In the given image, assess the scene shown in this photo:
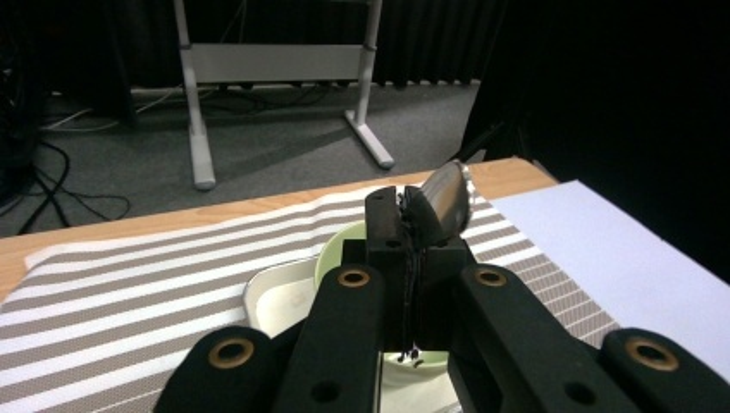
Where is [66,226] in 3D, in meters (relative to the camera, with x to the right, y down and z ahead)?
(-0.906, 0.058, 1.122)

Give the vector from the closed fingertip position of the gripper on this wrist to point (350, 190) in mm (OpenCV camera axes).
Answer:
(-28, -28, 335)

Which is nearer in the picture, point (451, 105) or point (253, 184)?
point (253, 184)

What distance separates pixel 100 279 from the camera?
29.2 centimetres

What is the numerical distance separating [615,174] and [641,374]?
1.180m

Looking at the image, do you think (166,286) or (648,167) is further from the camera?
(648,167)

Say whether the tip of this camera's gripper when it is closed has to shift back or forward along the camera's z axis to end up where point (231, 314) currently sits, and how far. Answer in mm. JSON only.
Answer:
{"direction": "forward", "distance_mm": 170}

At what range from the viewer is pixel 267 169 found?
58.12 inches

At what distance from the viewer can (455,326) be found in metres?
0.079

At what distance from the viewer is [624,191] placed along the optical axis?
1002 millimetres

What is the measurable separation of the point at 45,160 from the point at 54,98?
516 mm

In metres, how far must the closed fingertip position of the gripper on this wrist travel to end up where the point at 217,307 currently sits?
0.223

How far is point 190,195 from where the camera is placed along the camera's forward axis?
1302mm

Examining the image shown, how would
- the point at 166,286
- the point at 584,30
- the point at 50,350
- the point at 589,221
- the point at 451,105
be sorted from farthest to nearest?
the point at 451,105, the point at 584,30, the point at 589,221, the point at 166,286, the point at 50,350

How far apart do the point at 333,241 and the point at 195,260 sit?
13.6cm

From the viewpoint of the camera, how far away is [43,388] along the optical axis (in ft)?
0.743

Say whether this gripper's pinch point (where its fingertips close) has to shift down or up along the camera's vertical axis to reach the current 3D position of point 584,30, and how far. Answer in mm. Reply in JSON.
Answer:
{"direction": "up", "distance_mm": 530}

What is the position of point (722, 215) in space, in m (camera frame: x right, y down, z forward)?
(0.758, 0.019, 0.789)

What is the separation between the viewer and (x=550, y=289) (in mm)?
349

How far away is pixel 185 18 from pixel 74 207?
2.395 ft

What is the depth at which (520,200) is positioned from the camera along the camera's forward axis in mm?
460

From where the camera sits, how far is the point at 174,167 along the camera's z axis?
1.408m

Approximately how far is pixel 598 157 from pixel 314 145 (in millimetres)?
1089

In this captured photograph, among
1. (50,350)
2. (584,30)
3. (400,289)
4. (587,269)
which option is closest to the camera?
(400,289)

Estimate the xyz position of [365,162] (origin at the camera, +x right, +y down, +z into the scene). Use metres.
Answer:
(0.002, -0.192, 1.613)

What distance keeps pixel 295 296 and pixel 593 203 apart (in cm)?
39.8

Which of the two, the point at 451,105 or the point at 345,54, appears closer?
the point at 345,54
